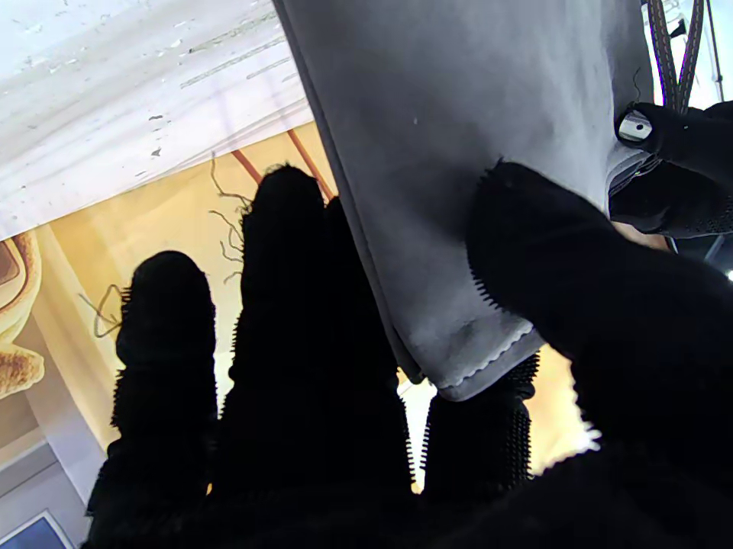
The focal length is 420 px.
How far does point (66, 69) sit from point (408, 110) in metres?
0.193

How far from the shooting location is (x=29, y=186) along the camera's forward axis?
30.9 cm

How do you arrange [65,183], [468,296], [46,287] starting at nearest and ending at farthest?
[468,296], [65,183], [46,287]

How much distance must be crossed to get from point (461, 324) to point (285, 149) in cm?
52.5

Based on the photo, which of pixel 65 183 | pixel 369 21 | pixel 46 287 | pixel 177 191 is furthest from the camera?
pixel 177 191

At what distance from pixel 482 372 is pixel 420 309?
0.026 metres

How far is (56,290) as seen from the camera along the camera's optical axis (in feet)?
1.393

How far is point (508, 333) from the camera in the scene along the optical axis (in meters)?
0.116

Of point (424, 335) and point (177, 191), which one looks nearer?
point (424, 335)

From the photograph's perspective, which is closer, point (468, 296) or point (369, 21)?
point (369, 21)

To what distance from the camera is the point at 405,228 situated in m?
0.103

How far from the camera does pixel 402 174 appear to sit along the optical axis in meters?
0.101

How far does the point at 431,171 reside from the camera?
0.339ft

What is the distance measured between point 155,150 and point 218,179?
14.3cm

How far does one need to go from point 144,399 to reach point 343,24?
0.104m

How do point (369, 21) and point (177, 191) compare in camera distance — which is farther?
point (177, 191)

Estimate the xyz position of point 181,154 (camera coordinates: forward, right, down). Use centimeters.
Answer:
(43.8, -19.8, -12.9)

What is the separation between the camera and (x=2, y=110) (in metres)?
0.199

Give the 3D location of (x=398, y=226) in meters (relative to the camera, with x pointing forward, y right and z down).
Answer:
(0.103, 0.008, -0.012)

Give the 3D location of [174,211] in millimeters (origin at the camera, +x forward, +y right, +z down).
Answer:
(496, -232, -76)

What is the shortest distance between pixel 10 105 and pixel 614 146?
0.304 meters

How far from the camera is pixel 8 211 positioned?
34.1 centimetres

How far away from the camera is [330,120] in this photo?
96mm
